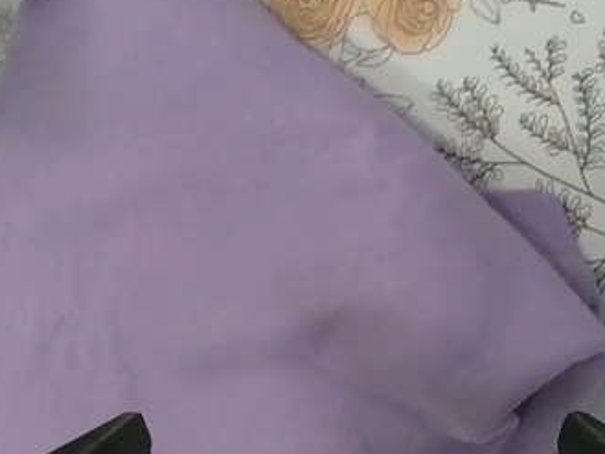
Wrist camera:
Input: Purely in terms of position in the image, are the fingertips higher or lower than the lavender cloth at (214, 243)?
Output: lower
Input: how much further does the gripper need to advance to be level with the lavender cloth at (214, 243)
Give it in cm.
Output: 9.1 cm
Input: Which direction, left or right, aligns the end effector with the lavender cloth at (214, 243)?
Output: left
